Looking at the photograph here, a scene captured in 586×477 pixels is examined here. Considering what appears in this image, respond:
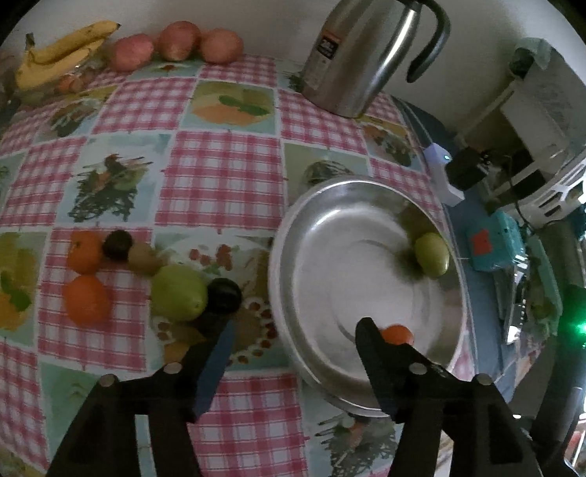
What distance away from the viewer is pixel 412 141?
0.377 meters

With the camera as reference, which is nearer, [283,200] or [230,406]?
[230,406]

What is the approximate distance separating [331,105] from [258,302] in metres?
0.300

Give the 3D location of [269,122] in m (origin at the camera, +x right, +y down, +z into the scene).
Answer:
(-0.029, -0.147, 0.278)

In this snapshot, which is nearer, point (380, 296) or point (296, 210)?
point (296, 210)

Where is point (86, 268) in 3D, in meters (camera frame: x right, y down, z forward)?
(-0.161, 0.019, 0.136)

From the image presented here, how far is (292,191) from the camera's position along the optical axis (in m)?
0.246

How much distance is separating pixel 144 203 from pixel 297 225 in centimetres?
14.4

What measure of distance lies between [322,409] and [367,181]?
0.733ft

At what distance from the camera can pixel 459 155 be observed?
29.9 centimetres

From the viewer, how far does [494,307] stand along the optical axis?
0.973 ft

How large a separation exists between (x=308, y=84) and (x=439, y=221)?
11.21 inches

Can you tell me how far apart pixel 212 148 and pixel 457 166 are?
0.349m

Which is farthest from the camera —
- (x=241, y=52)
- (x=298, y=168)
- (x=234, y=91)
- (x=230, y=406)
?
(x=241, y=52)

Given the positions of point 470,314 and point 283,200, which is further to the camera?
point 470,314

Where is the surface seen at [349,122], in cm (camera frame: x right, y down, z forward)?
(8.7, -18.0, 33.6)

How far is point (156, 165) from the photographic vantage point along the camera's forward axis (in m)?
0.210

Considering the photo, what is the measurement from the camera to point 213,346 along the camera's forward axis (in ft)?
0.273

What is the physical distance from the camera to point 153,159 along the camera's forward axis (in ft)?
0.695

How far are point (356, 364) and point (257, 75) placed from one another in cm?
41.4

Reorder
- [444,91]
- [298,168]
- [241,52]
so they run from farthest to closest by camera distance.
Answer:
[444,91] → [241,52] → [298,168]

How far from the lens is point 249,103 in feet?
0.930

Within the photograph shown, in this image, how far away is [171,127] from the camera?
0.765ft
